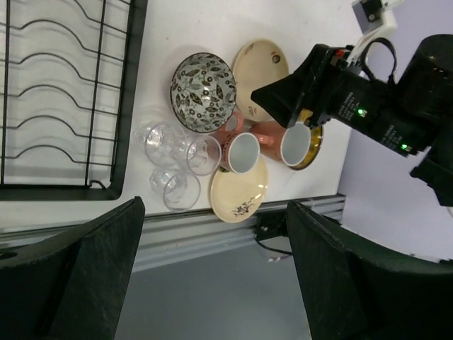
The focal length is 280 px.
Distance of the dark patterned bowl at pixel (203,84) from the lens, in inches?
The depth is 18.0 in.
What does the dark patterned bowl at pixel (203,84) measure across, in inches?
The dark patterned bowl at pixel (203,84): about 4.1 in.
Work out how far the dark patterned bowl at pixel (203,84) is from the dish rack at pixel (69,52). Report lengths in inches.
Just about 7.8 in.
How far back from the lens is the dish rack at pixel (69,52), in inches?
Approximately 12.9 in.
